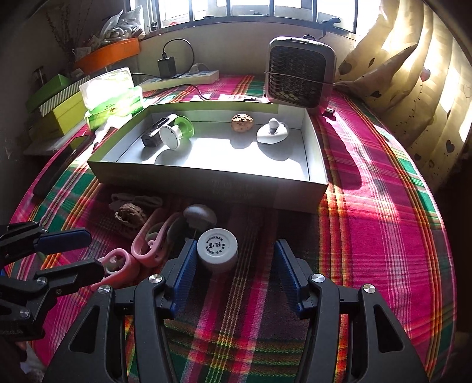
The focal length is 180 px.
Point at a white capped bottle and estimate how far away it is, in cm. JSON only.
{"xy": [217, 247], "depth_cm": 11.2}
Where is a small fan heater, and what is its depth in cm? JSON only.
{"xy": [301, 77], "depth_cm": 22.3}
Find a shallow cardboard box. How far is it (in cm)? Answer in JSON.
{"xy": [295, 194], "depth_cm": 13.0}
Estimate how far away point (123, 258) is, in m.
0.11
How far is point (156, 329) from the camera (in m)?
0.05
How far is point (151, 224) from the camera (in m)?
0.13
